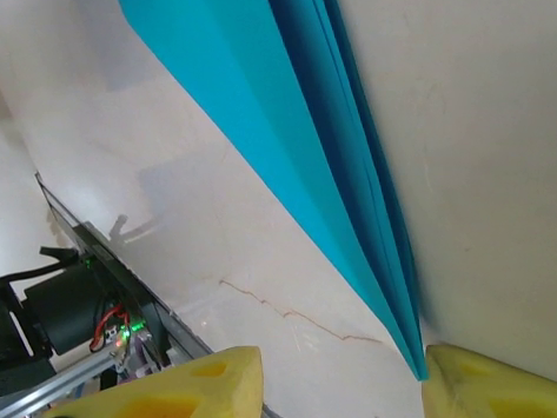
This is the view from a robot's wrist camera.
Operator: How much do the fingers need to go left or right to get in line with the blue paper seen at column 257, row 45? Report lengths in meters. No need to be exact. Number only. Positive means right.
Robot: -0.02
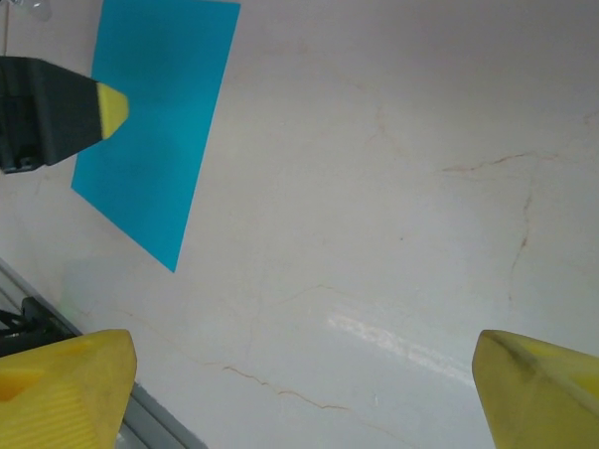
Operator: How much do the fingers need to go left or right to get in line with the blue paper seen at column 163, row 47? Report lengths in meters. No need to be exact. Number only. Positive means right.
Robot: -0.11
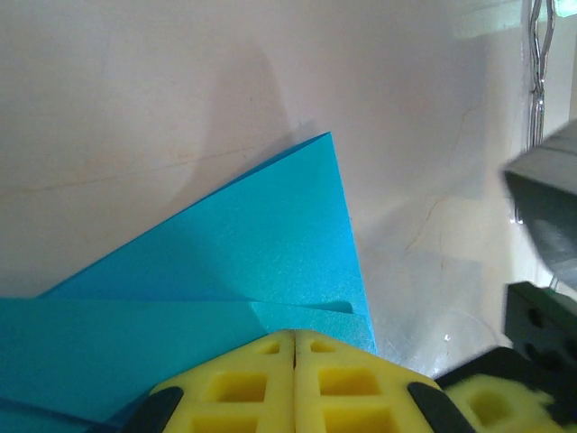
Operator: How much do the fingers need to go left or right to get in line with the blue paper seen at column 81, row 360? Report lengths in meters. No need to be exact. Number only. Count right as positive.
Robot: -0.04
